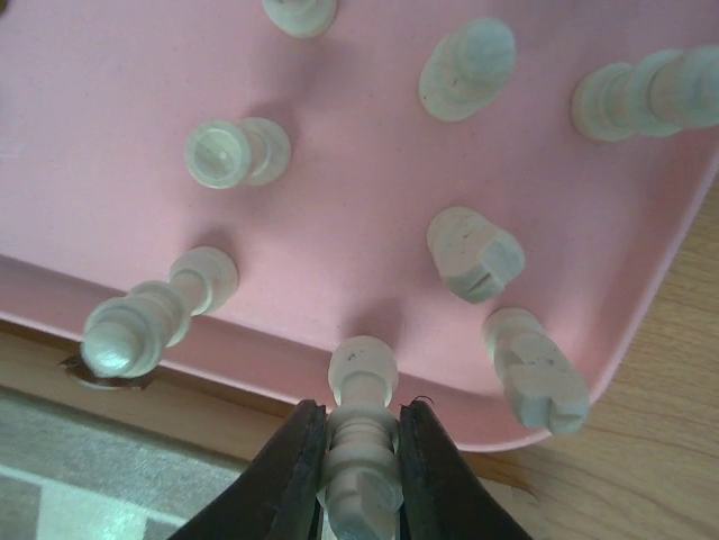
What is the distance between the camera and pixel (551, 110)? It's 10.6 centimeters away.
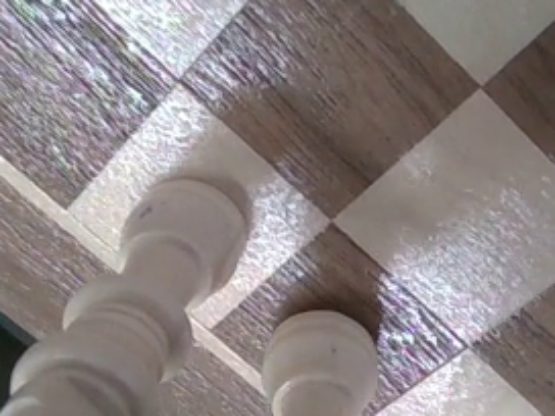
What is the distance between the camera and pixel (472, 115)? It's 11.2 centimeters away.
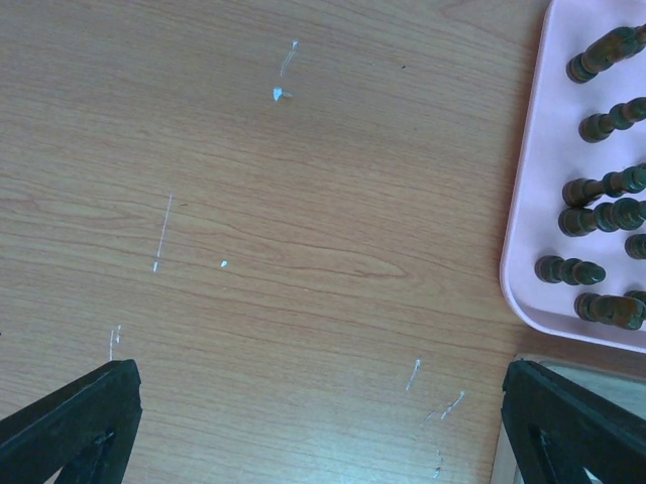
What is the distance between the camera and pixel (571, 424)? It's 7.1 centimeters away.
